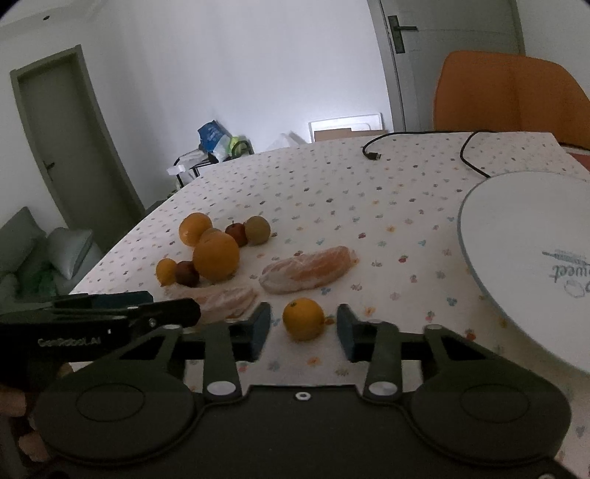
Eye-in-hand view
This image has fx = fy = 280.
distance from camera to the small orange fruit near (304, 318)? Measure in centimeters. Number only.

15.5

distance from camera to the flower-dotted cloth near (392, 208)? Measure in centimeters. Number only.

25.2

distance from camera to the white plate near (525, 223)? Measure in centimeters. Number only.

16.7

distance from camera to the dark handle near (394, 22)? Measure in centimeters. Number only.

106.1

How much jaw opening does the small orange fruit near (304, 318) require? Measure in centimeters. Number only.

2.4

